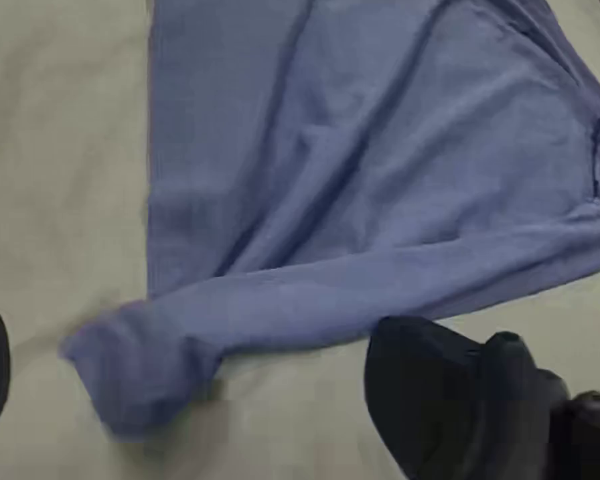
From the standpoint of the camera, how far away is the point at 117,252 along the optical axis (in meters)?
0.167

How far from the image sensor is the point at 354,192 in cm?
22.0

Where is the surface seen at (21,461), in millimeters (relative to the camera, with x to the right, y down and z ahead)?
(-111, 111, 126)

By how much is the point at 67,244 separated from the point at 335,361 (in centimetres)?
14.4

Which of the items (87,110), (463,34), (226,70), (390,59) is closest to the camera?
(87,110)

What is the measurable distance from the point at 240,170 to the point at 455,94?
0.204 metres

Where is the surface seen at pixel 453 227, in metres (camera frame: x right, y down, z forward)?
(0.098, -0.004, 0.237)

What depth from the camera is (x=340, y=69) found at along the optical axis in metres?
0.249

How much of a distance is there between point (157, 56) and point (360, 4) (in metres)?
0.192

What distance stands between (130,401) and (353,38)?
27.7cm

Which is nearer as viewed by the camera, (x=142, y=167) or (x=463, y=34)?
(x=142, y=167)

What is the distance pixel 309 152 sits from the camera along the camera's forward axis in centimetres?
21.7

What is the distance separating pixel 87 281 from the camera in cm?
15.8

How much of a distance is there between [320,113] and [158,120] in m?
0.100

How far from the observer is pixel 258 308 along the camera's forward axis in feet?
0.562

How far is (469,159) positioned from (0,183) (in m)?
0.300

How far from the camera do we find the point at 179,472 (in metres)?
0.152

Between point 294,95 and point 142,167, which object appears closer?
point 142,167

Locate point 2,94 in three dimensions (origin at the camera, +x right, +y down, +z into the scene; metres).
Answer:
(-0.172, -0.080, 0.162)

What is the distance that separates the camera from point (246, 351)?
0.577 feet

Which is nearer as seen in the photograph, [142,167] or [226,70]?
[142,167]

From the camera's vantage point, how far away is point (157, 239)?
175 millimetres

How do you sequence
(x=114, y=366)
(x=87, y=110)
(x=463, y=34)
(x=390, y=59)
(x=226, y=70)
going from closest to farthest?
(x=114, y=366) < (x=87, y=110) < (x=226, y=70) < (x=390, y=59) < (x=463, y=34)
